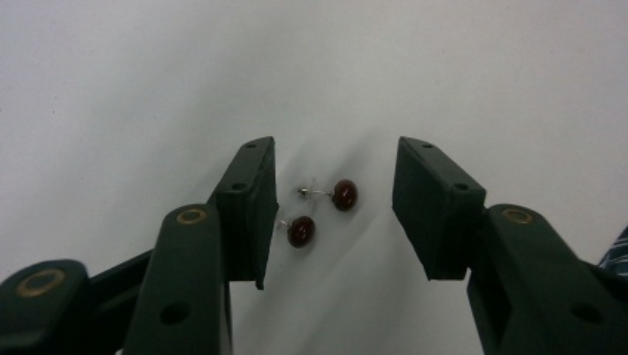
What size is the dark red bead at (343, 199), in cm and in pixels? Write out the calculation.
True size ~ 1.1 cm
Opposite edges: (341, 210), (349, 180)
Size in pixels = sqrt((349 - 341)**2 + (210 - 180)**2) = 31 px
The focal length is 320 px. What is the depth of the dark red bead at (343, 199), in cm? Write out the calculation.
Distance from the camera = focal length * true size / size in pixels = 320 * 1.1 / 31 = 11.4 cm
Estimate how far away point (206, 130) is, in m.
0.119
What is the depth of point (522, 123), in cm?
12.3
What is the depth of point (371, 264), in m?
0.121
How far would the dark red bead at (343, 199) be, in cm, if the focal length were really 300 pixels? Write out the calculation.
Distance from the camera = focal length * true size / size in pixels = 300 * 1.1 / 31 = 10.6 cm
